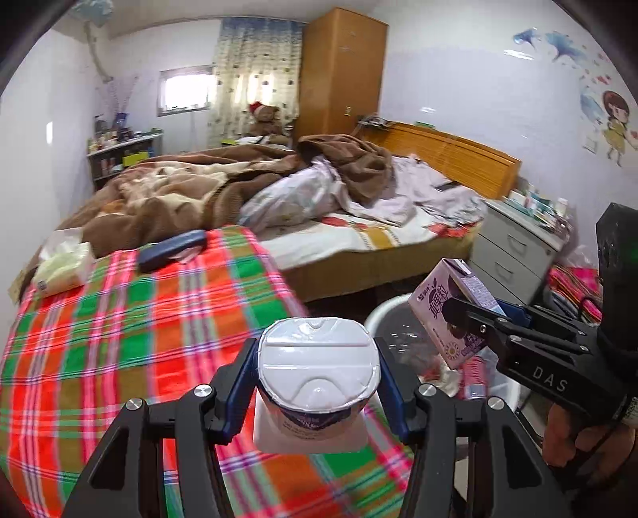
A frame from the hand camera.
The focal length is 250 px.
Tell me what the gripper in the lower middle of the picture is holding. It is holding a white cup-shaped container with a lid.
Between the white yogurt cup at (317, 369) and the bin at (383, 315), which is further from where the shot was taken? The bin.
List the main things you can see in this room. There is a bed with brown blankets, a wardrobe, a teddy bear, curtains, a grey drawer cabinet, a plaid-covered table, a dark case, a white container, a purple and white carton and a waste bin.
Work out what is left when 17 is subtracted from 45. Subtracting 17 from 45 leaves 28.
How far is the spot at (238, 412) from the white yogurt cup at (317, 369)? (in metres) 0.034m.
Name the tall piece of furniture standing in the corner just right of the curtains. It is a brown wooden wardrobe.
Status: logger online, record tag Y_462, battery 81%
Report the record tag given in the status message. The record tag is Y_462.
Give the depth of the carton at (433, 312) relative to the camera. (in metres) 0.174m.
